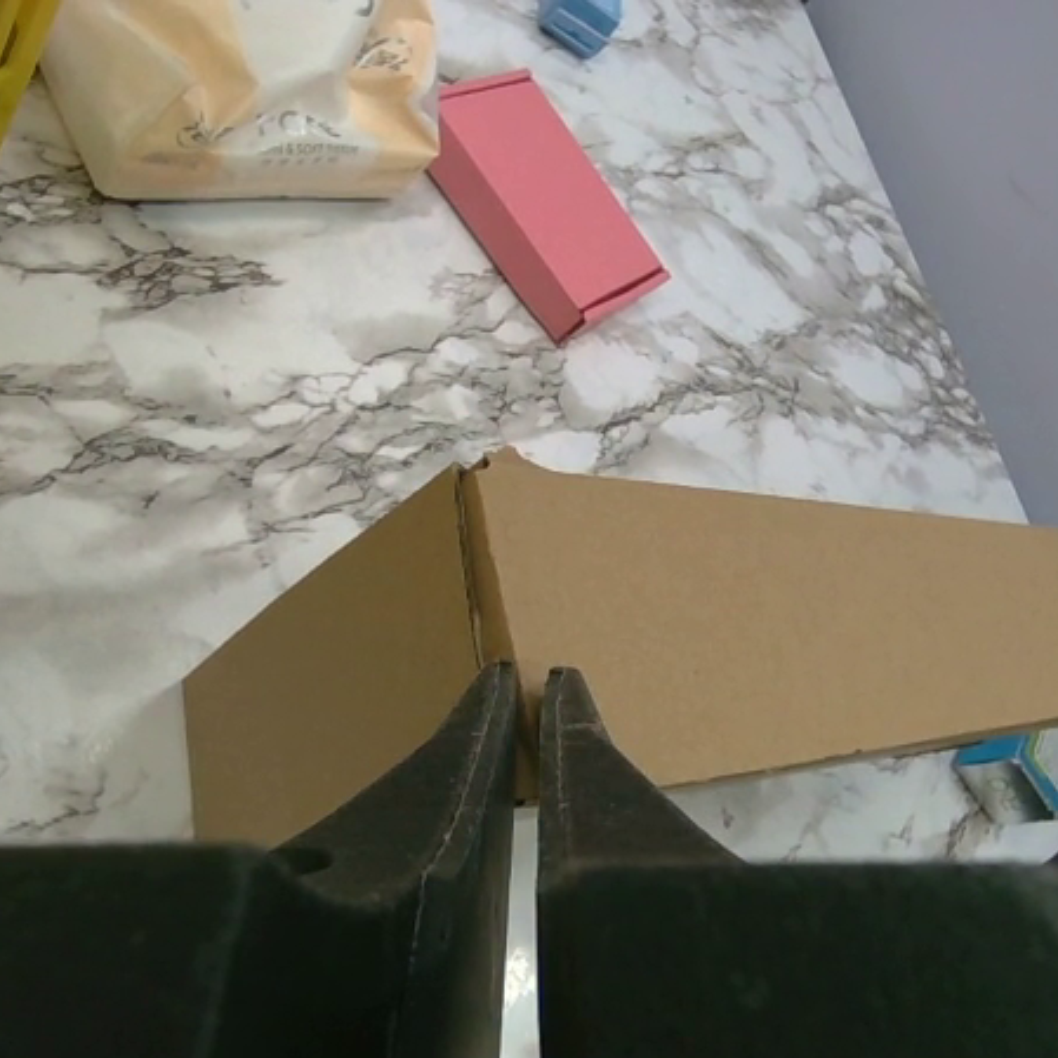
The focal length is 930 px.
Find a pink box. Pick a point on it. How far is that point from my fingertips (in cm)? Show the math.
Where the fingertips would meet: pixel (529, 693), depth ≈ 14.9 cm
Pink box: pixel (512, 170), depth ≈ 44.1 cm
Forward = object depth − fingertip depth = 44.1 − 14.9 = 29.2 cm
Right of the fingertips ≈ -2.1 cm
Down from the fingertips ≈ -21.3 cm
Total distance = √(forward² + right² + down²) = √(29.2² + (-2.1)² + (-21.3)²) = 36.2 cm
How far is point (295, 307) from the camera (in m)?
0.37
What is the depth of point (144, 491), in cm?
31.3
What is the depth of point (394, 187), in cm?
40.4
